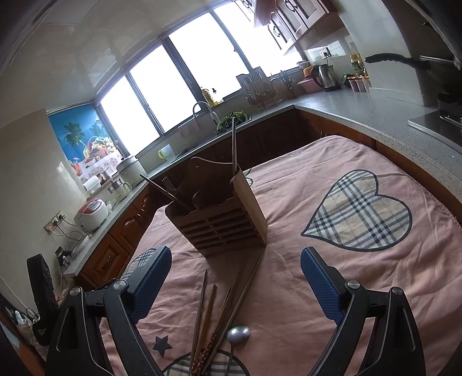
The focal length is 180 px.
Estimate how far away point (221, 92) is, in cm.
174.7
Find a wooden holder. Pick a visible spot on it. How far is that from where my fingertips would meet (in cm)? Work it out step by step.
Where the fingertips would meet: pixel (236, 247), depth ~ 12.9 cm
Wooden holder: pixel (234, 224), depth ~ 29.3 cm
Forward = object depth - fingertip depth = 29.3 - 12.9 = 16.4 cm
Right of the fingertips ~ -0.1 cm
Down from the fingertips ~ 0.6 cm
Straight-line distance = sqrt(forward**2 + right**2 + down**2) = sqrt(16.4**2 + (-0.1)**2 + 0.6**2) = 16.4 cm
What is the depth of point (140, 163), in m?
2.10
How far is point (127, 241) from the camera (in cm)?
110.9
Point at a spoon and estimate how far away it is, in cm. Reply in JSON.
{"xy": [238, 333], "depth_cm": 18.9}
